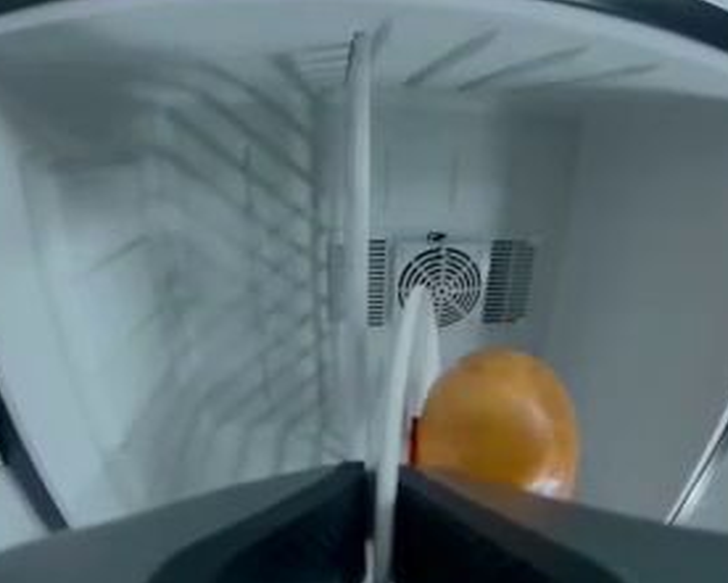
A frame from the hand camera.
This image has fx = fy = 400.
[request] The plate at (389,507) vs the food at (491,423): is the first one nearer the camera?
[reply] yes
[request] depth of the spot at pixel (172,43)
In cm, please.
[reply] Approximately 14 cm.
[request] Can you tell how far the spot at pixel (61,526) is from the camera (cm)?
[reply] Roughly 19 cm from the viewpoint.
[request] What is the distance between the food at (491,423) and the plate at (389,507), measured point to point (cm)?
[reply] I'd say 5 cm.
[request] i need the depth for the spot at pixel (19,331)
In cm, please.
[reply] It's roughly 16 cm from the lens.
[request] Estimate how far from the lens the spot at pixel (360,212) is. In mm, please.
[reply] Looks like 168 mm.
